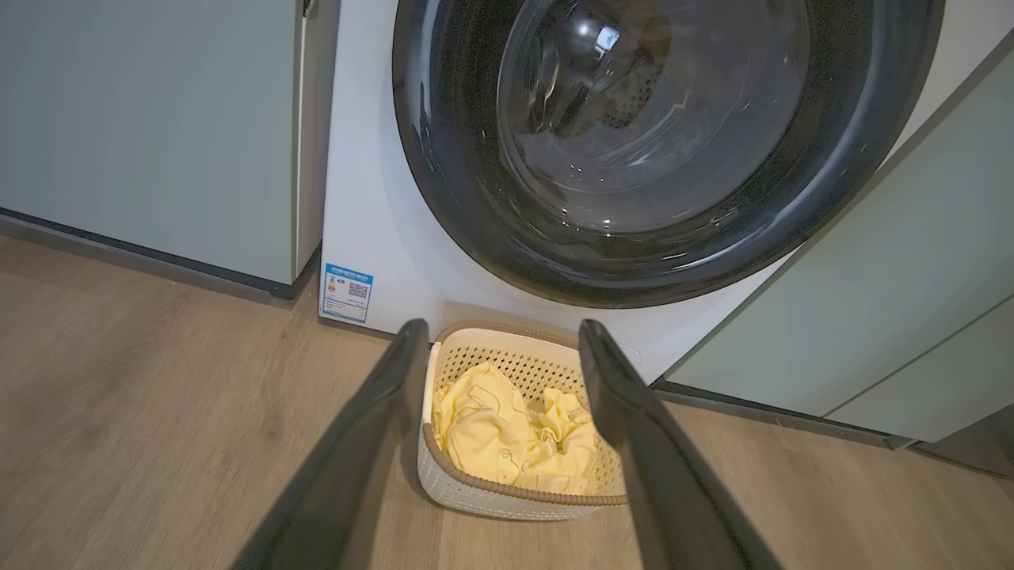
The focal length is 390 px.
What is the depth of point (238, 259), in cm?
54.8
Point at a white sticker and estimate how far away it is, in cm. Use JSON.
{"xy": [346, 283], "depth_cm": 57.2}
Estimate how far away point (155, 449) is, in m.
0.456
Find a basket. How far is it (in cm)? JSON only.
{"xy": [533, 355], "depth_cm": 60.5}
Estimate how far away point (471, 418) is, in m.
0.482
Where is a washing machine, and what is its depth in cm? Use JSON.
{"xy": [596, 151], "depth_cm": 44.3}
